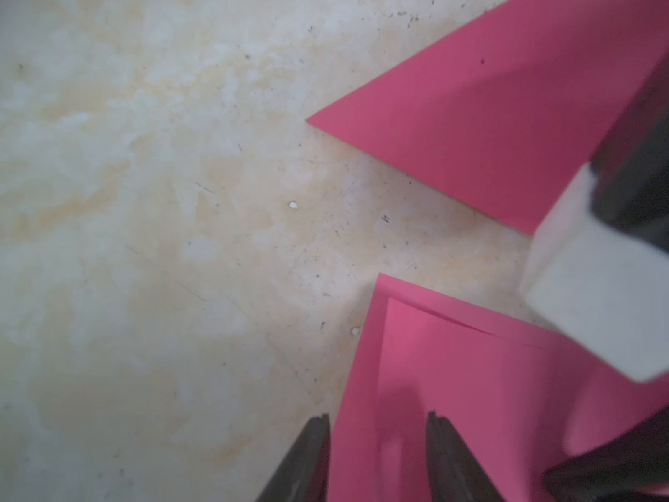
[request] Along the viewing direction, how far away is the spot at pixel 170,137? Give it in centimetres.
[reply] about 14.6 cm
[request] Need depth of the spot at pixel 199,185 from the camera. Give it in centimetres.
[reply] about 14.1 cm
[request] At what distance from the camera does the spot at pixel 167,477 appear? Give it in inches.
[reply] about 4.7 in
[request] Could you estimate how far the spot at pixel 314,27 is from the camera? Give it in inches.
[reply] about 6.0 in
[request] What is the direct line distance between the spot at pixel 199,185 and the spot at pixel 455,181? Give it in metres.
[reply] about 0.119 m
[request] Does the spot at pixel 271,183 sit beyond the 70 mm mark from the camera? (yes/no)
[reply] yes
